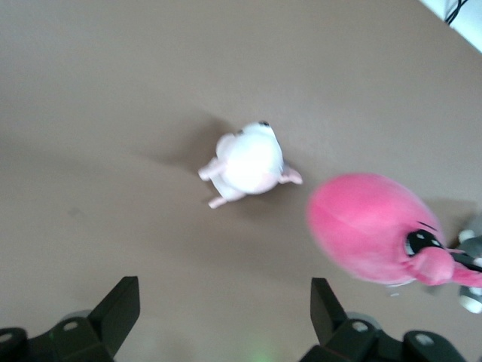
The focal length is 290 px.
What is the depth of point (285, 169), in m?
0.464
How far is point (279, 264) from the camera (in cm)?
67.5
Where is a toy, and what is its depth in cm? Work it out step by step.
Position in the image: (248, 166)
Endpoints: (199, 175), (281, 152)
Apparent size = sqrt((281 - 199)^2 + (175 - 152)^2) = 85 px
Actual size ≈ 13.5 cm
Depth = focal length * actual size / apparent size = 290 * 13.5 / 85 = 46.1 cm
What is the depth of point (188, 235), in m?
0.600
